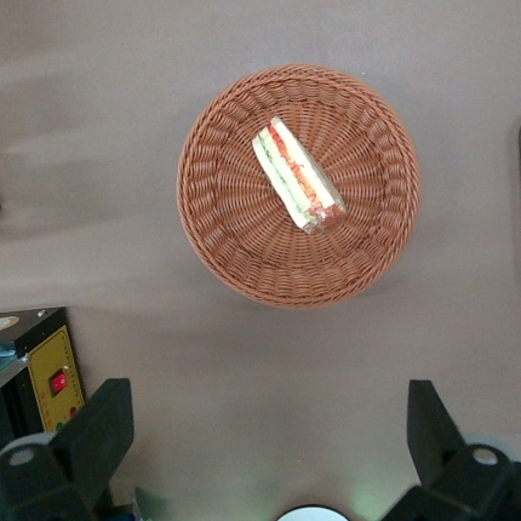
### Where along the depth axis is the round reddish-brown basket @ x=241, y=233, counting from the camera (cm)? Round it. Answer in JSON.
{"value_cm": 62}

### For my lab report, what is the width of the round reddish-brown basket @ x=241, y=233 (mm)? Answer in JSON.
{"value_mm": 288}

